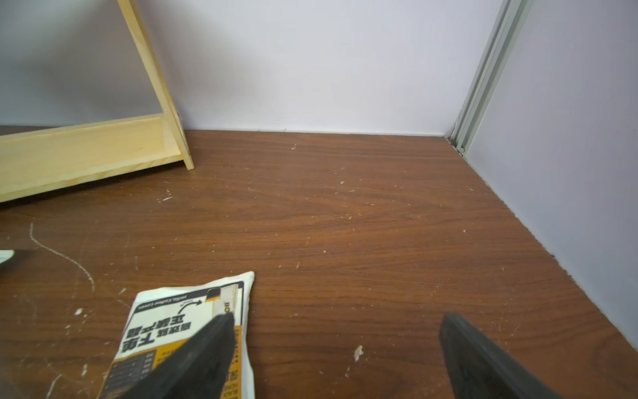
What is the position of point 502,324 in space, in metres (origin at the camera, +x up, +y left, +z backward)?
(-0.097, -0.149, -0.190)

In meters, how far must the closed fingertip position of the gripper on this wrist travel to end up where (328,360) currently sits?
0.092

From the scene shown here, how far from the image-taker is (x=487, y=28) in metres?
0.374

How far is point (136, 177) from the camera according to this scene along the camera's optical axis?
12.88 inches

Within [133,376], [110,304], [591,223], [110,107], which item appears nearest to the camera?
[133,376]

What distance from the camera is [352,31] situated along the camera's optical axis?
0.375 metres

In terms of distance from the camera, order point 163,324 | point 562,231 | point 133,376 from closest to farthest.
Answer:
point 133,376, point 163,324, point 562,231

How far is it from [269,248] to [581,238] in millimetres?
341

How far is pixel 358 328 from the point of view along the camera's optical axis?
0.183 m

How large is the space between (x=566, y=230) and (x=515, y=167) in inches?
4.29

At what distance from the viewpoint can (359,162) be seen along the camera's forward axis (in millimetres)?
389

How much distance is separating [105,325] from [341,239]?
21.6 cm

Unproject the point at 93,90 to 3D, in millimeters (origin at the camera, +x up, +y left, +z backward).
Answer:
(195, 442, -421)

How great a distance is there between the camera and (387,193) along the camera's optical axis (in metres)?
0.322

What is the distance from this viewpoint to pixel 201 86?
42.3 centimetres

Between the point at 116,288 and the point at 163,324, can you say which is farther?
the point at 116,288

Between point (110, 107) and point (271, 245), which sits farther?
point (110, 107)

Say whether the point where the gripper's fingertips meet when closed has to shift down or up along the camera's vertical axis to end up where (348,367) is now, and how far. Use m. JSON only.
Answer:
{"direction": "down", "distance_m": 0.062}

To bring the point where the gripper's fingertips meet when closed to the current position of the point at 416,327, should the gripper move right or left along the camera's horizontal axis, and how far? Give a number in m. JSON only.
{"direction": "right", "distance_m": 0.073}

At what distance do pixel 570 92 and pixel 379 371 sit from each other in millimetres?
370

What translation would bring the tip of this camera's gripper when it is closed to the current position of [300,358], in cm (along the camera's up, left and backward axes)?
(-5.8, 2.0, -7.0)

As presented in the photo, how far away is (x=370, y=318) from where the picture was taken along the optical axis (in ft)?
0.622

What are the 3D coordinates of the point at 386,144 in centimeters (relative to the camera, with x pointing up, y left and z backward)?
(10.6, -11.9, -44.6)

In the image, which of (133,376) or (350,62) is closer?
(133,376)

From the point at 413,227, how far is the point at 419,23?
32.3 cm

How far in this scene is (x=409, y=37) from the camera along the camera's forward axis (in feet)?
1.250

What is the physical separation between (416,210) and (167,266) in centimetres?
28.7
